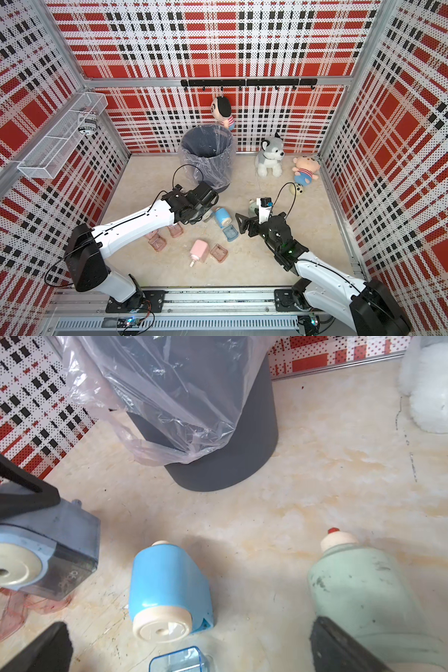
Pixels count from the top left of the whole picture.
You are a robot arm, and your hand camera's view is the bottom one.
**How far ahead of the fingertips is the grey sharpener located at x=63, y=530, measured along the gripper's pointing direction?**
0.105 m.

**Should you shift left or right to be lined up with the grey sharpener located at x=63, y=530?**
Left.

